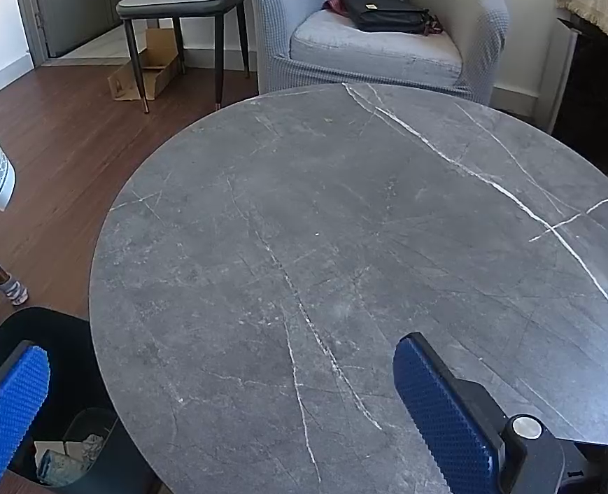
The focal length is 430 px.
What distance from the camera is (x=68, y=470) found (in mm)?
532

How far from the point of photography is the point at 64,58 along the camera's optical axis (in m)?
1.99

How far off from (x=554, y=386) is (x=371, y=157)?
0.775 feet

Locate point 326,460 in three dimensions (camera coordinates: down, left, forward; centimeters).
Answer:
(9.8, -1.4, 18.2)

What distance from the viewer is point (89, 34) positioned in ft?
7.27

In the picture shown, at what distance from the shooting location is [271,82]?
1.18 meters

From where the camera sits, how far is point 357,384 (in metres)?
0.21

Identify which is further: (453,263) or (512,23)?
(512,23)

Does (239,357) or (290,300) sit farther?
(290,300)

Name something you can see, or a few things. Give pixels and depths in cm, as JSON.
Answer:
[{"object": "round table", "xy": [395, 262], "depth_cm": 27.5}]

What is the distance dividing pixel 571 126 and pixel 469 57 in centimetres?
69.1

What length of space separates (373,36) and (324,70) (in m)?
0.18

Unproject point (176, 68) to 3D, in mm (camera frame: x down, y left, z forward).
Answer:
(-780, 535, 1696)

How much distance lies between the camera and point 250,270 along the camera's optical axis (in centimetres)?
26.2

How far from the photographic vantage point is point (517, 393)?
0.21 m

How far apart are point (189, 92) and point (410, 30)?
0.92 metres

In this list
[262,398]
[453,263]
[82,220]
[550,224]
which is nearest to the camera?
[262,398]

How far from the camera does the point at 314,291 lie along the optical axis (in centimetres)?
25.4
